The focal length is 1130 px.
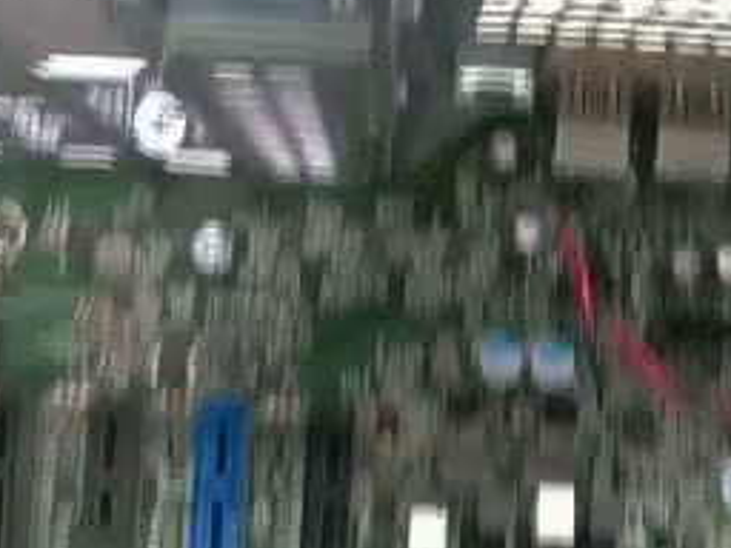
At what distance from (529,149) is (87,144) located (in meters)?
0.081

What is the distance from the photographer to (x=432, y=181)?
217 millimetres

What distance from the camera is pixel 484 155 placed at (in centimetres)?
21.5

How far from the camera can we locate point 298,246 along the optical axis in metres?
0.216

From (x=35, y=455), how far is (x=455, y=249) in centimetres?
8.9

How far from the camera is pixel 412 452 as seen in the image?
212 mm

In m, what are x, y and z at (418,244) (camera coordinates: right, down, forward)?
(0.010, -0.006, 0.215)

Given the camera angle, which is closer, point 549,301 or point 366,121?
point 366,121

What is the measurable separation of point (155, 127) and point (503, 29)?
0.180ft

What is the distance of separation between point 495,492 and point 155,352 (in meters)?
0.070

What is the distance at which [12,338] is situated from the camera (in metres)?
0.215

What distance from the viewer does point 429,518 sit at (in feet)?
0.634

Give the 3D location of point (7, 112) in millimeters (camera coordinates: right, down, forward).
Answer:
(-53, -24, 165)

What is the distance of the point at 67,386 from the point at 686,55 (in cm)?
12.7

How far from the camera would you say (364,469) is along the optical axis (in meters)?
0.212

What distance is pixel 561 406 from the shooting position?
8.38 inches

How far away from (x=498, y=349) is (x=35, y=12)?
117 mm

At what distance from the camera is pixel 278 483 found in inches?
8.37

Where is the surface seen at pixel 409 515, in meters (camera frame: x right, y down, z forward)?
(0.008, 0.046, 0.211)

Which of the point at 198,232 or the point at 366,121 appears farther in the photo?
the point at 198,232
